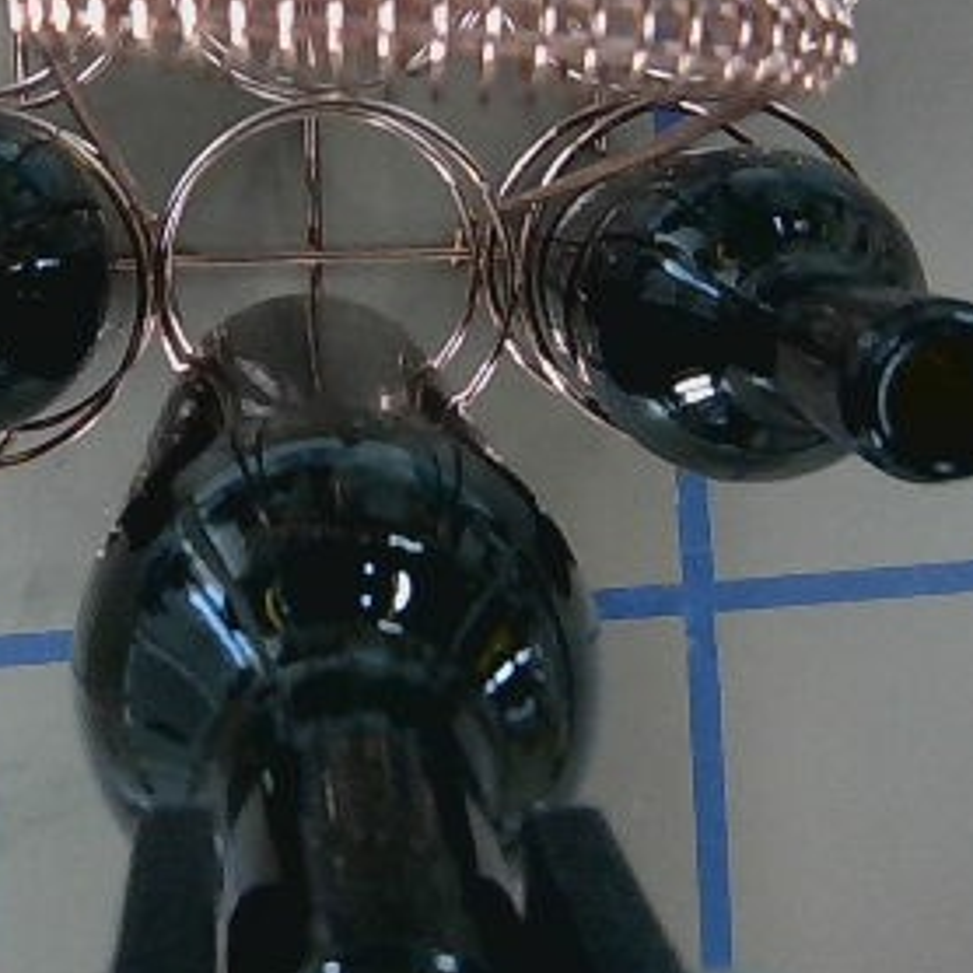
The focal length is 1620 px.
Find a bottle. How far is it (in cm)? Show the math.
Pixel: (736, 299)
Edges: (778, 475), (783, 153)
Span in the image = √((783 - 778)² + (475 - 153)²) = 322 px
True span ≈ 6.6 cm
Distance from the camera = focal length × true span / span in the image = 1620 × 6.6 / 322 = 33.2 cm
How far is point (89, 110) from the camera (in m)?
0.490
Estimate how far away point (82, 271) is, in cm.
32.6
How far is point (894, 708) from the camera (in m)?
0.507
